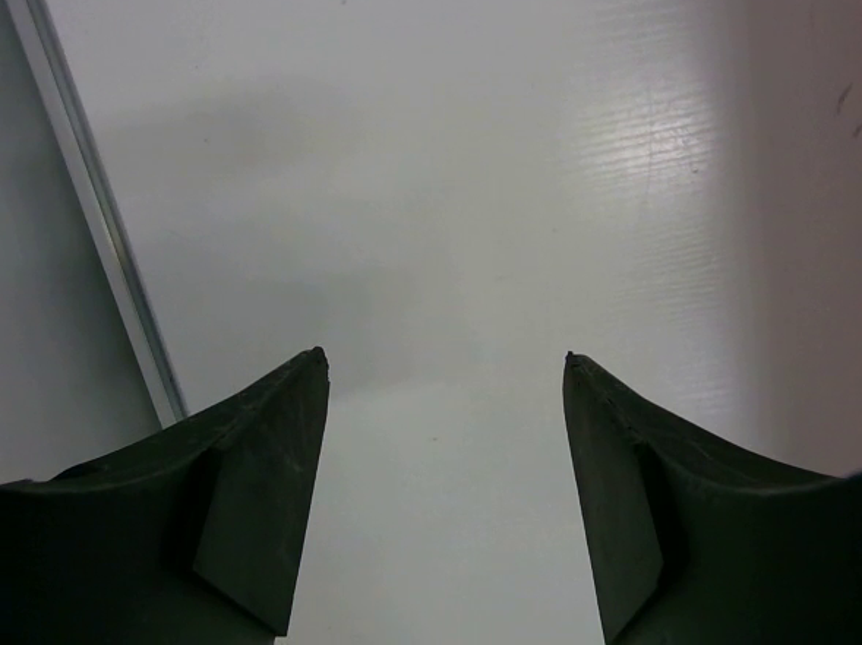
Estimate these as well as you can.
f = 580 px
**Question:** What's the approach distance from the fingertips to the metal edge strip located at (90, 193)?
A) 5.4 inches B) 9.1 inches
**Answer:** A) 5.4 inches

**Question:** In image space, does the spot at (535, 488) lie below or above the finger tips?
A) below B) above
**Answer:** A) below

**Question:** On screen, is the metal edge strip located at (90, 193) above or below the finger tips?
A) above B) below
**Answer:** A) above

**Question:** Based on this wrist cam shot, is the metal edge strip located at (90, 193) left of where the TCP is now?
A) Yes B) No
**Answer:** A) Yes

